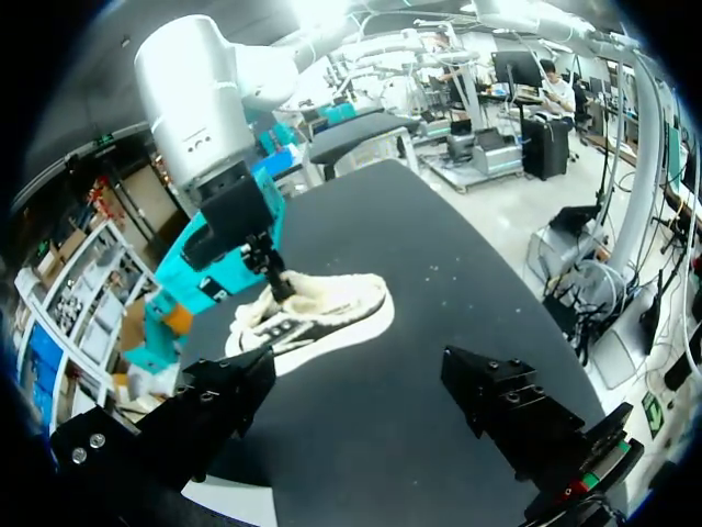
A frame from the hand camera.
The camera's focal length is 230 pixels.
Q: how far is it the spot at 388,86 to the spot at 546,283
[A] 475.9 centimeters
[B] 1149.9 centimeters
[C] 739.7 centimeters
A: [A]
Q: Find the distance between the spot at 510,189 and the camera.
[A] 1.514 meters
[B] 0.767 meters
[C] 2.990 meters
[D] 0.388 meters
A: [A]
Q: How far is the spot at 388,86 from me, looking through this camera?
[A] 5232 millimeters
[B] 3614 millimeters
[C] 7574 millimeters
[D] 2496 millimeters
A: [B]
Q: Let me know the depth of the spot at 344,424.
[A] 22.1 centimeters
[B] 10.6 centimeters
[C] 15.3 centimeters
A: [A]
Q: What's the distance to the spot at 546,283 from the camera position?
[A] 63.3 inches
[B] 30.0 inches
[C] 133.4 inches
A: [B]
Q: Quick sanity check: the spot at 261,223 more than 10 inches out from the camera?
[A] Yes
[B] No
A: [B]
